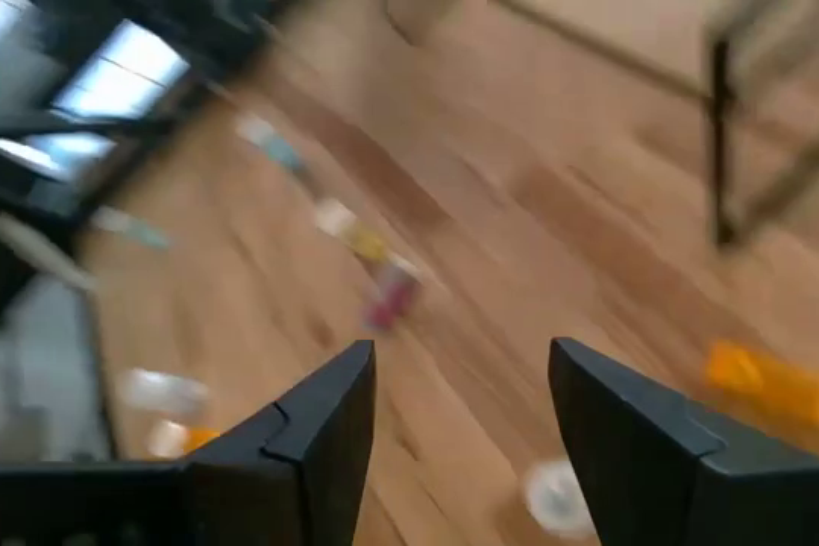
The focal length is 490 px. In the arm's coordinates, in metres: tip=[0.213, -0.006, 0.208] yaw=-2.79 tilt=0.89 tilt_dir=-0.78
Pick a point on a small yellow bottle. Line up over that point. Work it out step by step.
Small yellow bottle: pixel (810, 395)
Going straight down, the gripper lands at: (623, 443)
Error right in the image ≈ 0.099 m
Error up in the image ≈ 0.019 m
Image right, in the arm's axes = (cos(yaw), sin(yaw)) = (cos(-2.79), sin(-2.79)) = (-0.939, -0.344)
Image up, in the arm's axes = (-sin(yaw), cos(yaw)) = (0.344, -0.939)
Move = error right · image right + error up · image up = 0.099 · (-0.939, -0.344) + 0.019 · (0.344, -0.939) = (-0.086, -0.052) m
Target = tip + move = (0.213, -0.006) + (-0.086, -0.052) = (0.127, -0.058) m
Length of the move = √((-0.086)² + (-0.052)²) = 0.100 m
Already lined up (within 0.02 m)? 0.100 ≥ 0.02, so no
